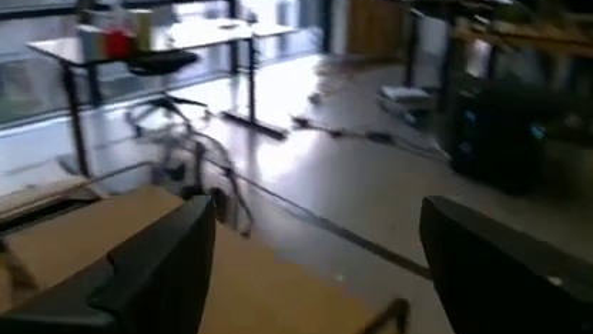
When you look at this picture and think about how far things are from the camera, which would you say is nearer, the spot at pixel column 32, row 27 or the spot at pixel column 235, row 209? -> the spot at pixel column 235, row 209
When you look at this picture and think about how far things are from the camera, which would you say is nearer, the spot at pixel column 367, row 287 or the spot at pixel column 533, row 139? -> the spot at pixel column 367, row 287
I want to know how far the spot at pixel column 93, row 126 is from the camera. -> 3.44 m
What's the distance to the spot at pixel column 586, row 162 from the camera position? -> 3.01 m
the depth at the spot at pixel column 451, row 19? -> 3.02 m
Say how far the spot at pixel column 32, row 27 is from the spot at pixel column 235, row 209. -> 2.31 m
